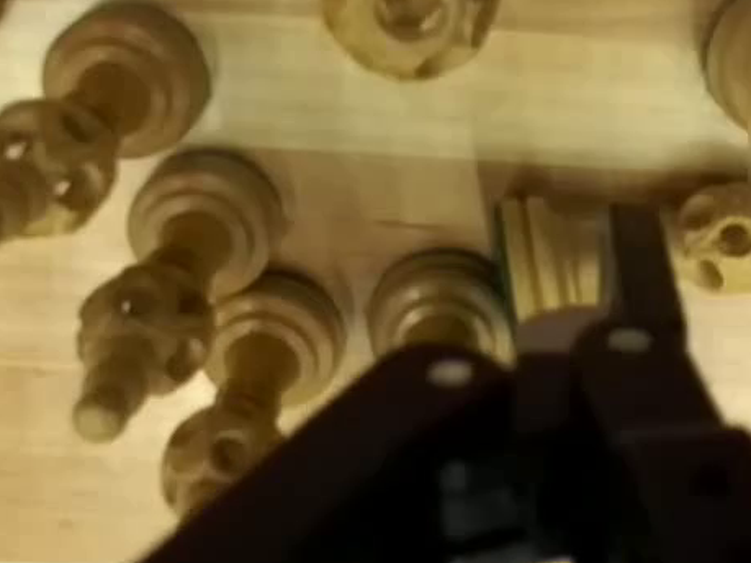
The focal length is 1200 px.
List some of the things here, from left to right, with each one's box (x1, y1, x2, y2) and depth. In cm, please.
- wooden chess piece: [72, 151, 286, 442]; 21.7 cm
- wooden chess piece: [160, 270, 347, 517]; 22.7 cm
- wooden chess piece: [367, 249, 514, 363]; 22.7 cm
- wooden chess piece: [494, 196, 607, 326]; 20.7 cm

